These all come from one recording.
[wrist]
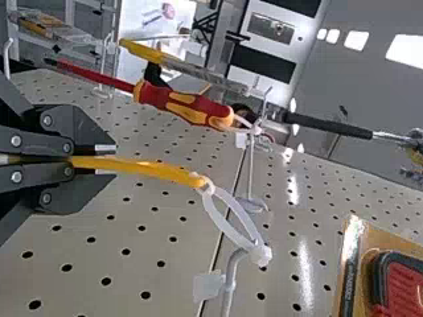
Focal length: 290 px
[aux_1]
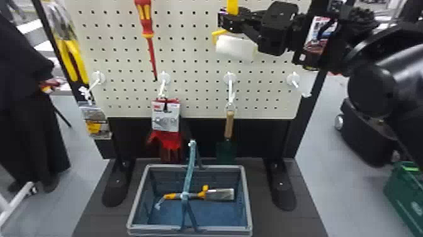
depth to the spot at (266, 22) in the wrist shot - 459.9 centimeters
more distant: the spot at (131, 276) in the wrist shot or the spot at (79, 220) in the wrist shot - The spot at (79, 220) in the wrist shot
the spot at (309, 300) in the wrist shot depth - 23.4 centimeters
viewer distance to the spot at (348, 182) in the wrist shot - 45.1 centimeters
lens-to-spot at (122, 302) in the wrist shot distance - 19.9 centimeters
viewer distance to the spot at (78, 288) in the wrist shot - 20.1 centimeters
